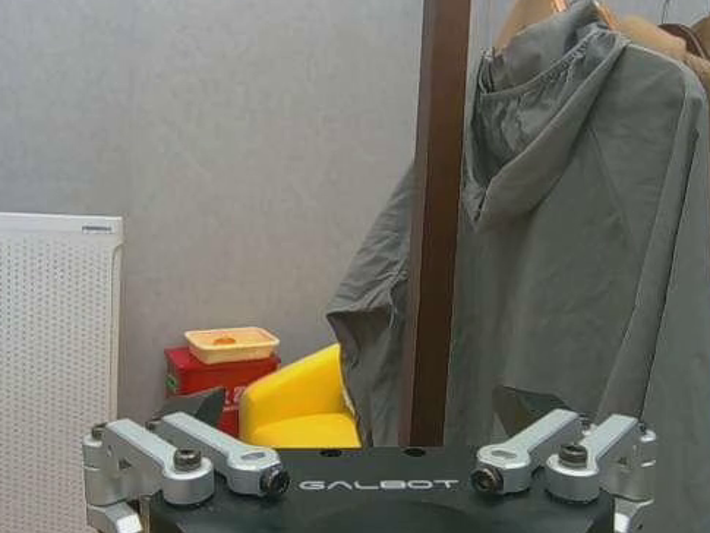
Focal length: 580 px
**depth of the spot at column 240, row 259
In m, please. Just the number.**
2.07

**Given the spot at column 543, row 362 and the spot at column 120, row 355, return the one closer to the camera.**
spot at column 543, row 362

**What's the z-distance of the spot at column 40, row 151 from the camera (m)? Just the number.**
1.69

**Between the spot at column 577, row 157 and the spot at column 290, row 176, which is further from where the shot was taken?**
spot at column 290, row 176

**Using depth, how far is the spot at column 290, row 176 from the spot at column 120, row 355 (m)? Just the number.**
0.87

